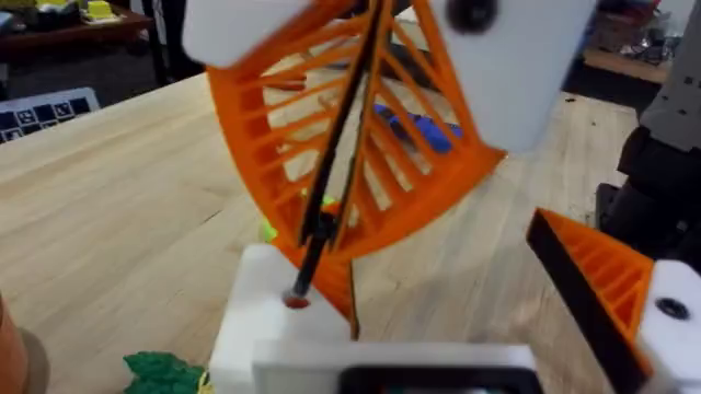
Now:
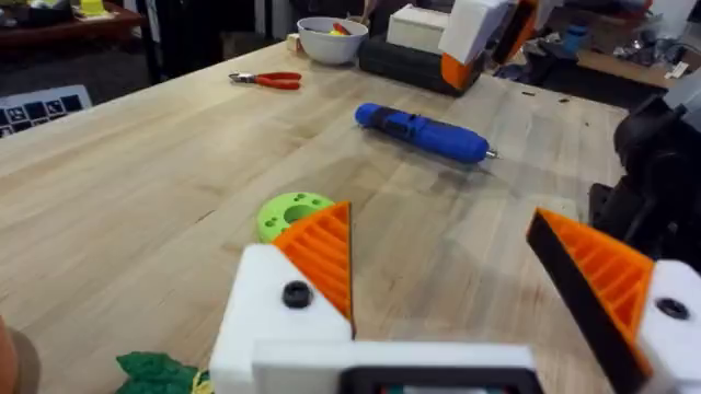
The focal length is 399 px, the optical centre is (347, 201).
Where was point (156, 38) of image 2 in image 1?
[162, 41]
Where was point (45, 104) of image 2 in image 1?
[54, 107]
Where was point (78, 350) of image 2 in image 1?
[86, 350]
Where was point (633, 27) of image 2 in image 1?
[641, 26]
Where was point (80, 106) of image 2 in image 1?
[88, 109]
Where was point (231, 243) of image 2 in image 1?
[236, 244]
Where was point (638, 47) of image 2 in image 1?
[645, 46]
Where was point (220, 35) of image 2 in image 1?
hidden
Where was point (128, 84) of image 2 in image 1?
[135, 87]
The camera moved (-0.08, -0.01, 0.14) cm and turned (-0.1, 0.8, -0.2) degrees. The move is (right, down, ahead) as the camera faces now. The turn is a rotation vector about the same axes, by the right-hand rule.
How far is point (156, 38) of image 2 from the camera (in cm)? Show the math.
Same point in image 1: (162, 41)
Lens distortion: small
Without the rotation = (162, 41) rotated by (0.1, -0.8, 0.2) degrees = (156, 38)
Parallax in x = 156 − 156 = 0 px, too small to triangulate
Depth by eye ≈ 267.7 cm
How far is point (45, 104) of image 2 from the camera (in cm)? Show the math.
Same point in image 1: (54, 107)
Lens distortion: small
Without the rotation = (54, 107) rotated by (0.1, -0.8, 0.2) degrees = (46, 104)
Parallax in x = 46 − 45 = 1 px, too small to triangulate
Depth by eye ≈ 131.3 cm
